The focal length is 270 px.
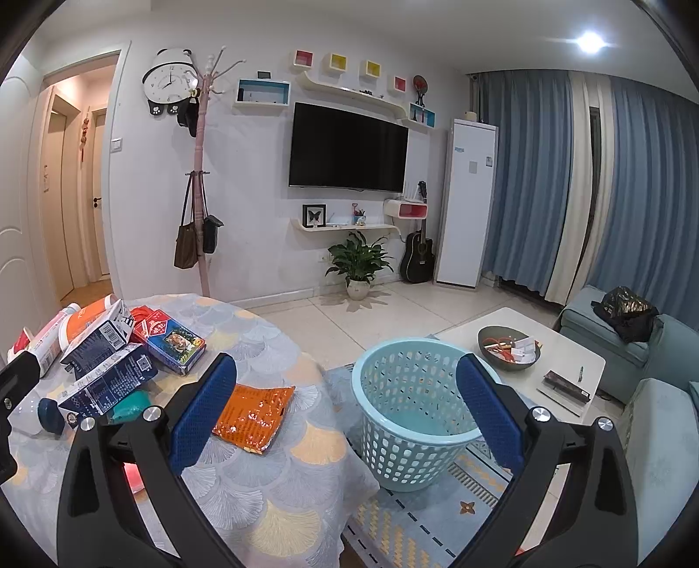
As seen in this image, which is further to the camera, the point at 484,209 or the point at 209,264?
the point at 484,209

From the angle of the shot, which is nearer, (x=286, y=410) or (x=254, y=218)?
(x=286, y=410)

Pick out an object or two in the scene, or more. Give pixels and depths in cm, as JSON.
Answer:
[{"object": "basket", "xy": [413, 406], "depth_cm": 51.3}]

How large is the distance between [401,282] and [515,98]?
2.381 metres

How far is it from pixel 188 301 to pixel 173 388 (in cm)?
21.6

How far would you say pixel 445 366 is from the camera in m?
0.478

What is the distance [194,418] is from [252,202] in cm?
181.8

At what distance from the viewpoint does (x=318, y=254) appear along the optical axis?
2.089 m

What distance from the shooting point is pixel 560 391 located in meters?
0.655

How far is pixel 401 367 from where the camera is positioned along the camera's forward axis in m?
0.500

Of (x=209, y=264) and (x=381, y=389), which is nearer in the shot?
(x=381, y=389)

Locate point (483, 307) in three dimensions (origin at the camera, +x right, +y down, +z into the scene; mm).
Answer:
(1214, 215, 2208)

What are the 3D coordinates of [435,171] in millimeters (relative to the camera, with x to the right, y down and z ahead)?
(881, -1138, 2471)

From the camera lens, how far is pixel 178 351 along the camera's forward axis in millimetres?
268

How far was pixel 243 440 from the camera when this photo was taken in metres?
0.194

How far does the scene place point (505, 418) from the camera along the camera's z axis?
63 millimetres

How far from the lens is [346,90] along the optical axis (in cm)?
158.6

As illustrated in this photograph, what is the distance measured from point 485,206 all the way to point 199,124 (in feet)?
7.911
